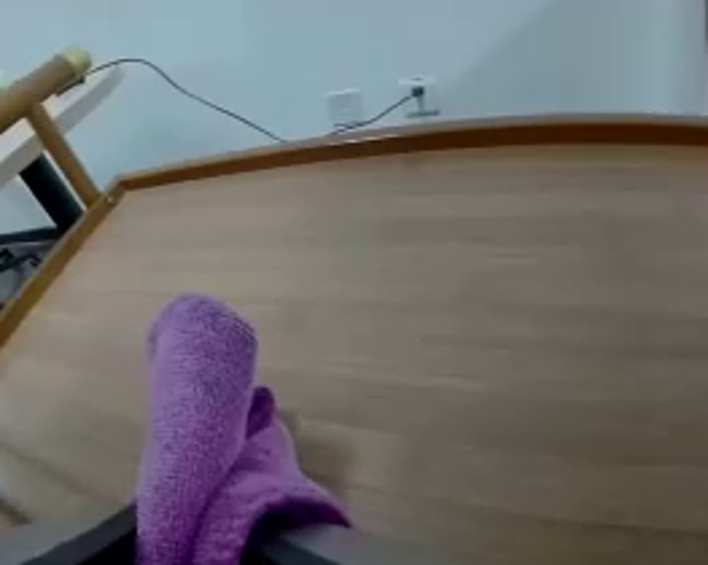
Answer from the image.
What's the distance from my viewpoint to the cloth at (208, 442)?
Roughly 3.3 inches

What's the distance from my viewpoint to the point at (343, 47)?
Roughly 36.8 inches

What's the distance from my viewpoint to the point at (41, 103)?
Roughly 9.7 inches

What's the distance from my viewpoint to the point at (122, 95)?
Roughly 42.7 inches

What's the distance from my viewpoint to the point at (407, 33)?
Roughly 35.0 inches

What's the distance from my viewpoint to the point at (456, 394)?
Roughly 5.9 inches

